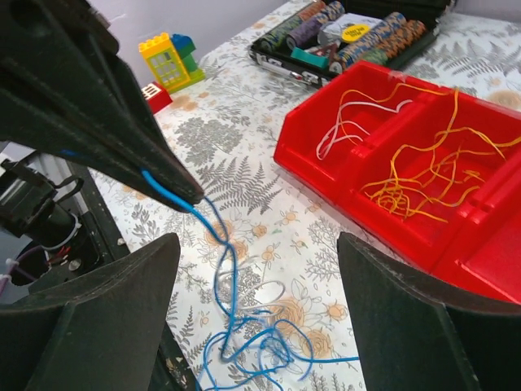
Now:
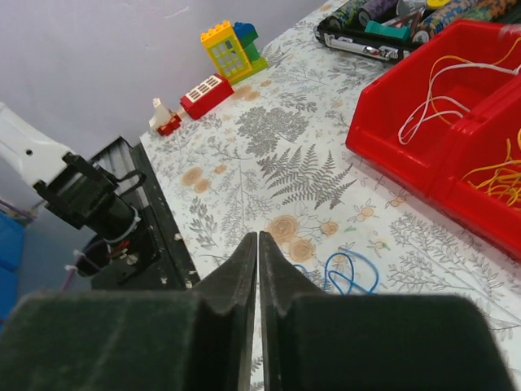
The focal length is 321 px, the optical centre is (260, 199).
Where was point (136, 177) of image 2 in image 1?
[73, 182]
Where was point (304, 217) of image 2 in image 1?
[239, 222]
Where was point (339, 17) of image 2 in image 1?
[270, 40]
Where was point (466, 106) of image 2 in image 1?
[366, 130]
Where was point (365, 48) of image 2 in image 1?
[291, 73]
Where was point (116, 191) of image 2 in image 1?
[54, 198]
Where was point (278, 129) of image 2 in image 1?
[215, 140]
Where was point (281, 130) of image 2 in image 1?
[218, 142]
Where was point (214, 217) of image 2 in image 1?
[156, 223]
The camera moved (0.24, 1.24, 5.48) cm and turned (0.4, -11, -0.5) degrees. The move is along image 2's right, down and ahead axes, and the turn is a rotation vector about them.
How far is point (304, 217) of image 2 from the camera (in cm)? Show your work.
In image 1: (239, 222)
Lens distortion: small
Corrected for the turn = (239, 222) rotated by (-0.4, 11, 0.5) degrees = (301, 224)
Shift in y = 224 - 217 = 7 px, too small to triangulate
Depth by eye ≈ 37.4 cm
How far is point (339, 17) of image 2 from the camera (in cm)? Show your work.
In image 1: (270, 40)
Lens distortion: small
Corrected for the turn = (270, 40) rotated by (-0.4, 11, 0.5) degrees = (334, 39)
Shift in y = 39 - 17 = 22 px
Pixels from centre = 39 - 199 = -160 px
Depth = (focal length × move down - pixels from centre × move ahead) / shift = (321 × 1.24 - (-160) × 5.48) / 22 = (398.04 - (-876.8)) / 22 = 1274.84 / 22 = 57.9 cm
